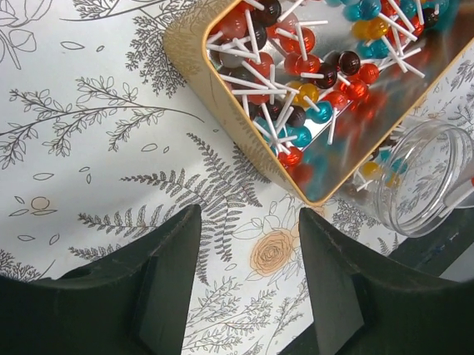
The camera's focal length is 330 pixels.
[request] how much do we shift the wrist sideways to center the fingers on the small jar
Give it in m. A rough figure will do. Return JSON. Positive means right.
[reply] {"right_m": 0.17}
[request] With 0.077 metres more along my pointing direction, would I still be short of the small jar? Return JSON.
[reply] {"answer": true}
